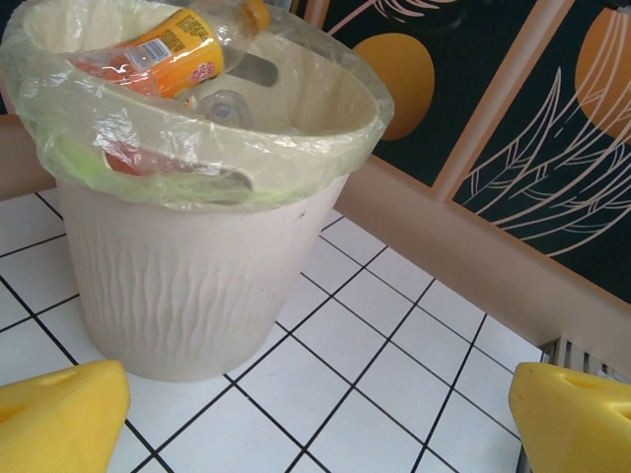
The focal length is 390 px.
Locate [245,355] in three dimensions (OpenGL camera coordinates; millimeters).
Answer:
(-74, -127, -425)

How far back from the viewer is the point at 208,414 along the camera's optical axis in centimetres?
38.7

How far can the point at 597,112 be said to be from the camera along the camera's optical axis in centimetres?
52.6

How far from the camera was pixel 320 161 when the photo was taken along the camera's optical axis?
0.241 meters

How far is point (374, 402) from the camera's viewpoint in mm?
455

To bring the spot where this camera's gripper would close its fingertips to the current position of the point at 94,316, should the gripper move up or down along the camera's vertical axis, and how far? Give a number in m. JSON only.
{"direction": "down", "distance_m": 0.039}

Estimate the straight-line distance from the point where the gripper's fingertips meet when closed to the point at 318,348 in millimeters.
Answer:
410

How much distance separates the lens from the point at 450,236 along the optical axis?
0.708 metres

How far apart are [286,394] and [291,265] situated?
17.3 cm

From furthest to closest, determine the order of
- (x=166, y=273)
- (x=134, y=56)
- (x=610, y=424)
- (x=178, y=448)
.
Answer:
(x=178, y=448)
(x=134, y=56)
(x=166, y=273)
(x=610, y=424)

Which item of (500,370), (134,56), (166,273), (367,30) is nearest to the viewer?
(166,273)

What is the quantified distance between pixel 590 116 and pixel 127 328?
0.629 m

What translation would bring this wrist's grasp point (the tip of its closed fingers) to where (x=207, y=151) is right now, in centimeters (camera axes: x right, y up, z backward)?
(-5.9, 8.1, -11.7)

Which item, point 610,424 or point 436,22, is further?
point 436,22

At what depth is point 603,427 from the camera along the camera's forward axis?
0.216 feet

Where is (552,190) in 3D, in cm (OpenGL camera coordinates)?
(36.6, 7.4, -59.2)

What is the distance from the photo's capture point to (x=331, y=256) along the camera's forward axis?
0.639m

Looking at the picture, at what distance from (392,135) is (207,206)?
1.755ft

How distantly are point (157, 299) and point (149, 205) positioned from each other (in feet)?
0.325

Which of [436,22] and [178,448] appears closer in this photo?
[178,448]

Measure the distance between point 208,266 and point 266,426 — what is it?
20.6cm

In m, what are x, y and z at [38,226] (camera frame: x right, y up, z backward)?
(-0.358, 0.016, -0.503)

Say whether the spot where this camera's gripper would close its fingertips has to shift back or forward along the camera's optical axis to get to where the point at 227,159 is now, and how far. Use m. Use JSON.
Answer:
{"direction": "forward", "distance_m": 0.122}

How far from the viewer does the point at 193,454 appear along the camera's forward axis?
355 mm

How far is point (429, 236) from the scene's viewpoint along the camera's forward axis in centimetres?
73.0

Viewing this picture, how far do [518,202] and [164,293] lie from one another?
561 millimetres

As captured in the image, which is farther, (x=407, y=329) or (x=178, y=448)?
(x=407, y=329)
